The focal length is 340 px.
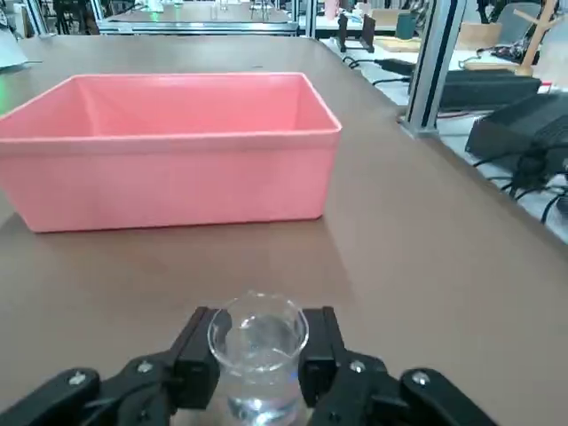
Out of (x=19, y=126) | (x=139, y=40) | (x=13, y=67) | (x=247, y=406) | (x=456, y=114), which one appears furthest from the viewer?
(x=139, y=40)

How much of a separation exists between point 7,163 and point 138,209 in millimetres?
110

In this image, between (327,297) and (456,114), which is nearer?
(327,297)

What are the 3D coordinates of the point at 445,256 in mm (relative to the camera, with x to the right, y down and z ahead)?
(151, 38, 326)

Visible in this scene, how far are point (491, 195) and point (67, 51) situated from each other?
53.57 inches

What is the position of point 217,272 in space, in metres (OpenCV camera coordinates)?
(-0.061, 0.049, 0.302)

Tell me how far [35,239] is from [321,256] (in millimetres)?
280

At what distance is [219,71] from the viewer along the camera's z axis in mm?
956

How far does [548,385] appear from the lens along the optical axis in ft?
0.728

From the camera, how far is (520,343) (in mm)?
248

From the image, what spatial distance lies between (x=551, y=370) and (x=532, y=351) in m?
0.015

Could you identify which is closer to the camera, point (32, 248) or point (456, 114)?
point (32, 248)

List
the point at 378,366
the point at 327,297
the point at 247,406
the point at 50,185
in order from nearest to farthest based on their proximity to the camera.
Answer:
the point at 378,366
the point at 247,406
the point at 327,297
the point at 50,185

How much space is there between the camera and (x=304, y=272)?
305 mm

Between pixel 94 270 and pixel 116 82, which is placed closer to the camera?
pixel 94 270

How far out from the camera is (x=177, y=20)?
209.9 cm

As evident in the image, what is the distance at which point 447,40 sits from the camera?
521mm

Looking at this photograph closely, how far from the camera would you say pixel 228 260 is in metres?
0.315

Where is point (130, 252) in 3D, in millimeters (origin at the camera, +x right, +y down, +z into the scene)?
(-148, 34, 322)

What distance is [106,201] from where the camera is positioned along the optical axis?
325mm

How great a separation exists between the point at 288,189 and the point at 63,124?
0.302 m

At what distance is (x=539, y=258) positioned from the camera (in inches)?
12.83

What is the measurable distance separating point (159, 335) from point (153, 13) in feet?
8.935
